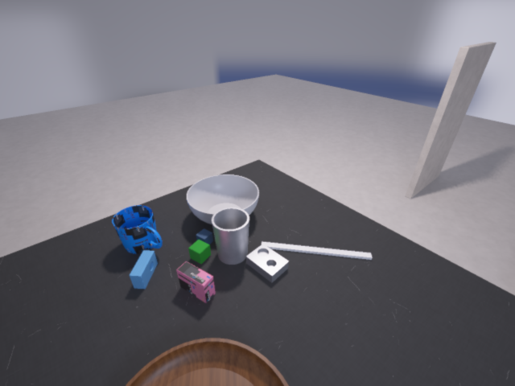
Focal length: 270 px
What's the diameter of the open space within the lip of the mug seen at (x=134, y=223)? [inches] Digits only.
3.0
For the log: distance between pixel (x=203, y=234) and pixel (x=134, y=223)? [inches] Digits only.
6.4
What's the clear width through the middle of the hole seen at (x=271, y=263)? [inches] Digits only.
0.8
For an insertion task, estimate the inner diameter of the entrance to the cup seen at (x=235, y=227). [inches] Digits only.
2.6
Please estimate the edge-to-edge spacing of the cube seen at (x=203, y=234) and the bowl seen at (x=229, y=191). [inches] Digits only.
0.6
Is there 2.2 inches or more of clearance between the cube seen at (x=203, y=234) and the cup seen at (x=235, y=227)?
No
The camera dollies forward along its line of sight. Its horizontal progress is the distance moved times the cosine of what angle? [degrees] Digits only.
34
